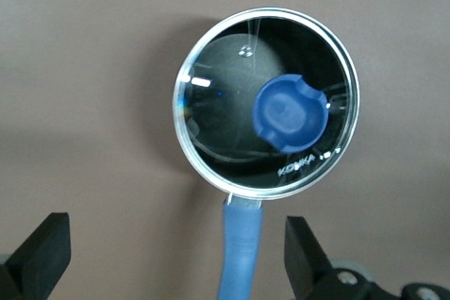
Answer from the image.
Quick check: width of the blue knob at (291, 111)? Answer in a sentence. From the image, the width of the blue knob at (291, 111) is estimated at 6.2 centimeters.
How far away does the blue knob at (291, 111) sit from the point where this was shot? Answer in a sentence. The blue knob at (291, 111) lies at roughly 28.4 centimeters from the camera.
